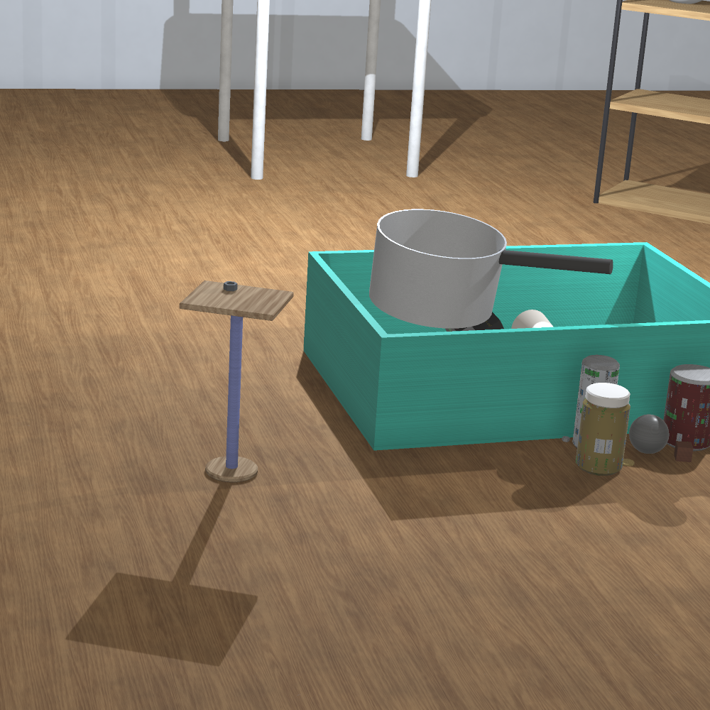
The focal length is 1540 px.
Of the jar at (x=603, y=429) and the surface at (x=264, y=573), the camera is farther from the jar at (x=603, y=429).
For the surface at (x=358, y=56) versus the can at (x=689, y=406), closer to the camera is the can at (x=689, y=406).
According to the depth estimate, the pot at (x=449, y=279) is 228 centimetres from the camera.
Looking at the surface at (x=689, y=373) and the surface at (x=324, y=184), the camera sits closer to the surface at (x=689, y=373).
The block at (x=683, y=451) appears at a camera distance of 220 centimetres.
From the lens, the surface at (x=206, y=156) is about 374 centimetres away.
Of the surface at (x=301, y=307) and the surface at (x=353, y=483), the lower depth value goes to the surface at (x=353, y=483).
